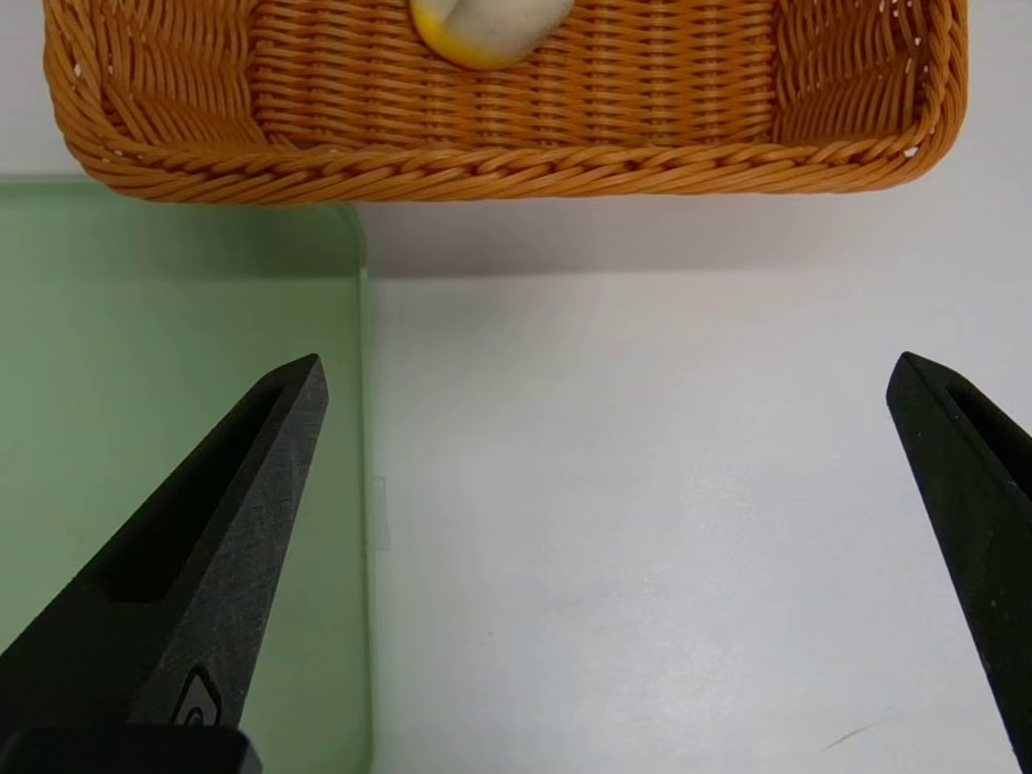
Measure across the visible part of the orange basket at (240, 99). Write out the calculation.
Physical size ~ 29.0 cm
Edges: (52, 100), (965, 100)
Apparent size = 965 - 52 = 913 px
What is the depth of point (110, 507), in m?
0.30
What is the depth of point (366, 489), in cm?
31.2
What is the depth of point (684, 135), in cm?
31.1
